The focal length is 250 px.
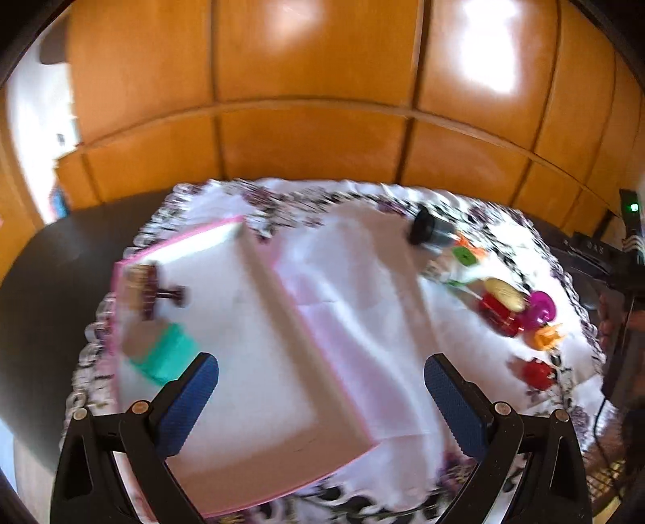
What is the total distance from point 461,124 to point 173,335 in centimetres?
62.7

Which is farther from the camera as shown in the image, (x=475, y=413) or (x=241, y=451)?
(x=241, y=451)

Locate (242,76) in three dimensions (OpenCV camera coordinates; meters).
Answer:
(-0.143, -0.375, 0.320)

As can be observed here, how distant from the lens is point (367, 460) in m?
0.16

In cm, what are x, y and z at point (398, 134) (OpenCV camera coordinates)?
(16.1, -30.4, 43.1)

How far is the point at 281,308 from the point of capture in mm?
250

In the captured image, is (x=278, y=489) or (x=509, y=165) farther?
(x=509, y=165)

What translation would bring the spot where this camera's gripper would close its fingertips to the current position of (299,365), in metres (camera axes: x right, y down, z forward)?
(-0.019, 0.040, 0.082)

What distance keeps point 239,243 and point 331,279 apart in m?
0.13

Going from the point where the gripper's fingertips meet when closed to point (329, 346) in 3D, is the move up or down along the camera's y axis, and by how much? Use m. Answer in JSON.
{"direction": "down", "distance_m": 0.026}

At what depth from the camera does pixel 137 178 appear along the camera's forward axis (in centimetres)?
43.4

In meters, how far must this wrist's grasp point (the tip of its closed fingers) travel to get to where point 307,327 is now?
0.08

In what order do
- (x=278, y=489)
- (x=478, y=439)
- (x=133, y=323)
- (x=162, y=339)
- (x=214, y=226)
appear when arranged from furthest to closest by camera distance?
(x=214, y=226), (x=133, y=323), (x=162, y=339), (x=278, y=489), (x=478, y=439)

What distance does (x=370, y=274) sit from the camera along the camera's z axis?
0.973ft

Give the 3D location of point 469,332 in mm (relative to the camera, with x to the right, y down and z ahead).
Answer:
(176, 60, 251)

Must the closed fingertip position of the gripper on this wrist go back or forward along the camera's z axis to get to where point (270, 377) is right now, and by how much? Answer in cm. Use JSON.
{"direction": "forward", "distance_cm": 7.2}

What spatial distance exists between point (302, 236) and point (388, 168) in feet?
0.99

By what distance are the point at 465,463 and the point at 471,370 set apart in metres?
0.10

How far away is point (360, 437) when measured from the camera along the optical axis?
15.9 cm

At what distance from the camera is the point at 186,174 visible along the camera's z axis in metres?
0.46

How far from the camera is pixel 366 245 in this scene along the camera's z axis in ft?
1.09

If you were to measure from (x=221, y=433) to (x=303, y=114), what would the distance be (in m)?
0.50

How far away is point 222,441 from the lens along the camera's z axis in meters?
0.16

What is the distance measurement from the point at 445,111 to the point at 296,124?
31.3 centimetres

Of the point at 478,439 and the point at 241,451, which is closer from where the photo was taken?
the point at 478,439

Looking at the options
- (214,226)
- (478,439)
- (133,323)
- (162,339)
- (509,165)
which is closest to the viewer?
(478,439)

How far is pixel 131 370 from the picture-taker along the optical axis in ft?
0.61
